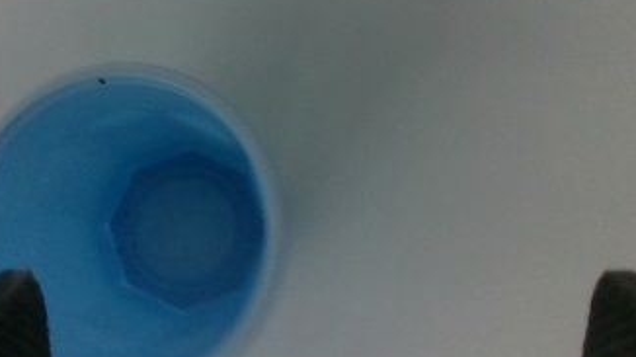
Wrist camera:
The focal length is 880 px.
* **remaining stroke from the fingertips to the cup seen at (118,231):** 0.134 metres
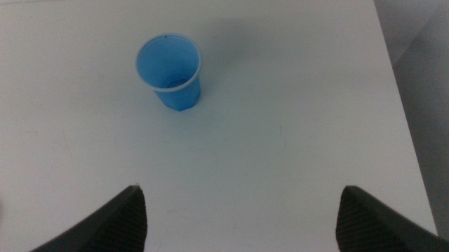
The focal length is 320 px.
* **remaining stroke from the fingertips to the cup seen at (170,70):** 0.301 metres
